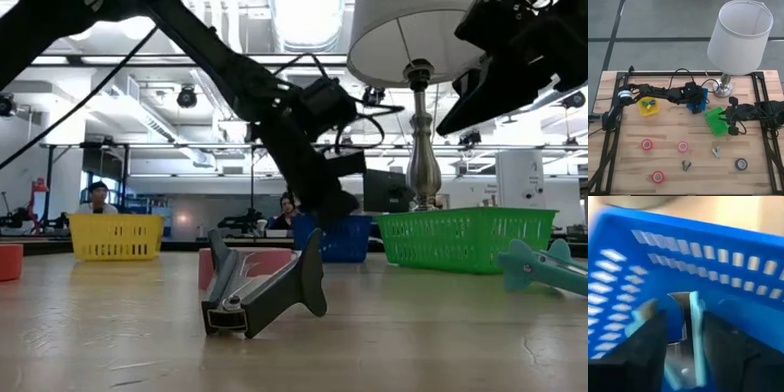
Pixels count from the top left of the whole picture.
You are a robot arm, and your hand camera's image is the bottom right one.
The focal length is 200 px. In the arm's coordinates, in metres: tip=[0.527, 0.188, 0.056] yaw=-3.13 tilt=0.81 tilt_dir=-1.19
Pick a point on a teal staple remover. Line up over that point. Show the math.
Teal staple remover: pixel (694, 332)
Spot straight below the gripper: (686, 320)
Gap right in the image: about 0.005 m
Gap up in the image: about -0.007 m
Image right, in the arm's axes = (cos(yaw), sin(yaw)) = (cos(-3.13), sin(-3.13)) = (-1.000, -0.012)
Image up, in the arm's axes = (-sin(yaw), cos(yaw)) = (0.012, -1.000)
Move = gap right * image right + gap up * image up = 0.005 * (-1.000, -0.012) + (-0.007) * (0.012, -1.000) = (-0.005, 0.007) m
Goal = tip + move = (0.527, 0.188) + (-0.005, 0.007) = (0.522, 0.195) m
Length of the move = sqrt((-0.005)^2 + 0.007^2) = 0.009 m
Lined up before moving (within 0.02 m)? 0.009 < 0.02, so yes
